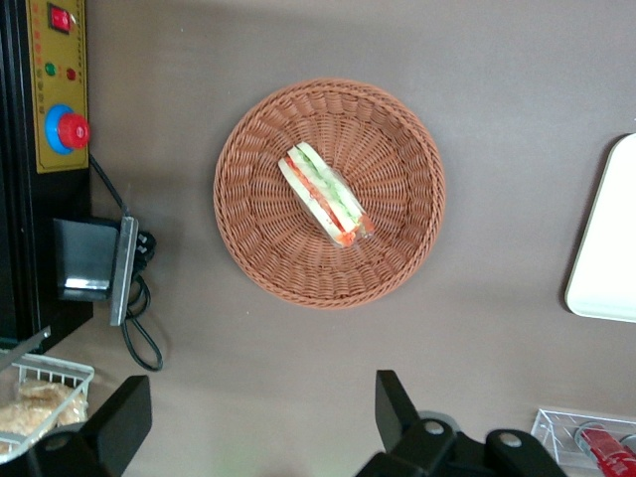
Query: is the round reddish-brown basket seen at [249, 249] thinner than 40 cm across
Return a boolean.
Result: True
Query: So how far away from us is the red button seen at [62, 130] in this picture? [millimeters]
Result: 447
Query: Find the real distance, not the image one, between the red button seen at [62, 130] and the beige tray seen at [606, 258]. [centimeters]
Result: 73.9
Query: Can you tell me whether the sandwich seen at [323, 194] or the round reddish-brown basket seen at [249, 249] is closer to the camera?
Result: sandwich
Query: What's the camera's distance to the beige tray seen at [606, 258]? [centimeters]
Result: 55.3
